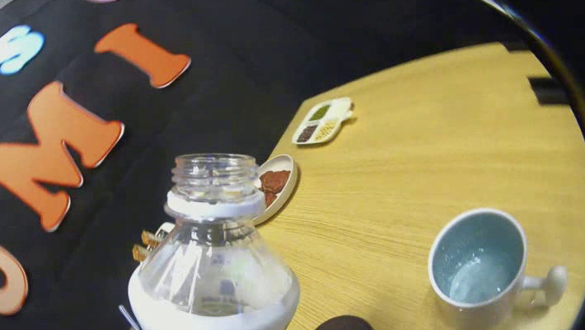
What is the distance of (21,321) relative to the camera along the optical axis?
12.90 inches

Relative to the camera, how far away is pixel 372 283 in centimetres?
29.9

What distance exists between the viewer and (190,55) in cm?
76.1

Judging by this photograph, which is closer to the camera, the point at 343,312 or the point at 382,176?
the point at 343,312

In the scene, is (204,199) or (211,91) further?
(211,91)

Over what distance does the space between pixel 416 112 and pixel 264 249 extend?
1.681 ft

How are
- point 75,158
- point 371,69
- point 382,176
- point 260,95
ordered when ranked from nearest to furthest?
point 382,176 < point 75,158 < point 260,95 < point 371,69

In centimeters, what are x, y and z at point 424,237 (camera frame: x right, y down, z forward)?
(17.2, 8.9, 30.0)

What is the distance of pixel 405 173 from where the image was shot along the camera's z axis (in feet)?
1.339

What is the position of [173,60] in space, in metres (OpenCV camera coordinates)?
(-0.330, -0.389, 0.727)

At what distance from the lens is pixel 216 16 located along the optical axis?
84.1 centimetres

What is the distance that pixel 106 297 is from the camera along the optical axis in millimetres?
506

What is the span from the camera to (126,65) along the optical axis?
0.646m

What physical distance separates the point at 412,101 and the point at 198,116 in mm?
565

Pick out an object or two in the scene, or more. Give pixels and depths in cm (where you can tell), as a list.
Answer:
- cup [479,268]
- bottle [212,305]: 6.3 cm
- divided tray [323,122]: 71.4 cm
- small oval dish [278,186]: 60.4 cm
- wooden table [419,156]: 41.4 cm

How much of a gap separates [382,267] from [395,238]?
4.7 centimetres

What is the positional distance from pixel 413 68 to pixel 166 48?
711 millimetres

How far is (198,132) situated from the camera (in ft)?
2.399
